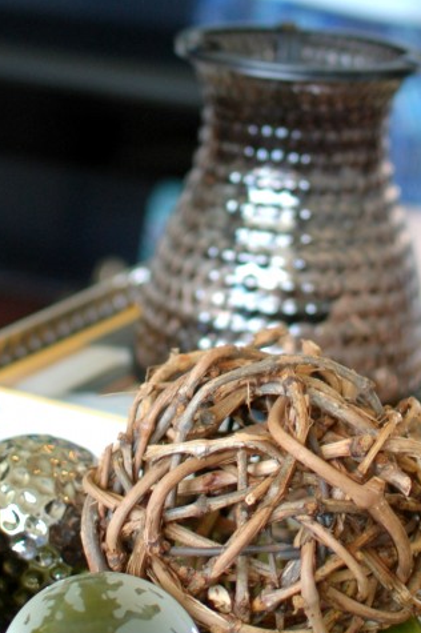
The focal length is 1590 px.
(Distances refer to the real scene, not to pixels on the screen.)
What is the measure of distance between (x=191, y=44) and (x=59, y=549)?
1.12 ft

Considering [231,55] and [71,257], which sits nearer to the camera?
[231,55]

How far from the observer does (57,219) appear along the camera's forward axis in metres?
2.70

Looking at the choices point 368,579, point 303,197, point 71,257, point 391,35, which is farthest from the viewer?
point 71,257

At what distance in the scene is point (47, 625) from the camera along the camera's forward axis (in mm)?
518

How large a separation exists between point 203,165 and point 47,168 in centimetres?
185

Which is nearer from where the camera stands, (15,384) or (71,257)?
(15,384)

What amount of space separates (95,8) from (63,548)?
79.1 inches

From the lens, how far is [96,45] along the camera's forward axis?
2184 millimetres

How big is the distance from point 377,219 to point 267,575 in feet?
1.05

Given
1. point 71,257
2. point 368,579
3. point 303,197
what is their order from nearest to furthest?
point 368,579 → point 303,197 → point 71,257

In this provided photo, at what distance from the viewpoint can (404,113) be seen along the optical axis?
191 cm

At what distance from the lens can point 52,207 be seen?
8.85 ft

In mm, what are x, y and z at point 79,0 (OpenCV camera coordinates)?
(-215, -518, 2574)

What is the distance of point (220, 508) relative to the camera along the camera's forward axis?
1.93 feet

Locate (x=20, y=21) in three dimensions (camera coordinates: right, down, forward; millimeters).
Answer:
(-285, -442, 2357)

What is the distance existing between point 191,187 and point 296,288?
0.09 metres

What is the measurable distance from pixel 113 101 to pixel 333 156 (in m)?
1.47

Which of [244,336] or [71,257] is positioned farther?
[71,257]

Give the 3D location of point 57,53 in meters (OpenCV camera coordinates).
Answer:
(-0.20, -0.35, 2.11)

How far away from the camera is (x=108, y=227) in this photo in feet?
8.74

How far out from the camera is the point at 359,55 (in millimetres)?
923

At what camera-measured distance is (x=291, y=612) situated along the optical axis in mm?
595
